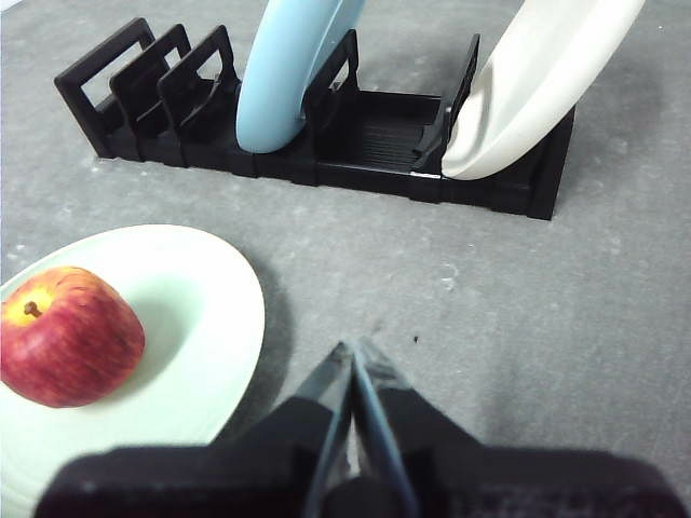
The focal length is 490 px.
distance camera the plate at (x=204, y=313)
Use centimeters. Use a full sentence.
From the viewpoint of this photo, the plate at (x=204, y=313) is 31.7 cm away.
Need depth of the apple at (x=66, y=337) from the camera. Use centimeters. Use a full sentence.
The estimated depth of the apple at (x=66, y=337) from the camera is 24.1 cm.
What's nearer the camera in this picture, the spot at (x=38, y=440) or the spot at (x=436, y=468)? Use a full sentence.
The spot at (x=38, y=440) and the spot at (x=436, y=468) differ in depth, and the closer of them is the spot at (x=436, y=468).
